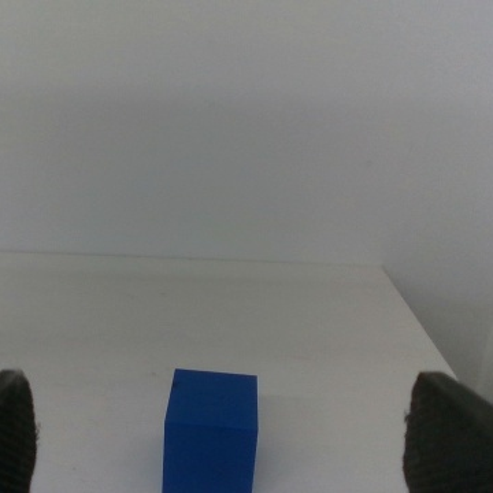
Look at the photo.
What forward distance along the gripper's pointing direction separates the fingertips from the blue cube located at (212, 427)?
Approximately 17 centimetres.

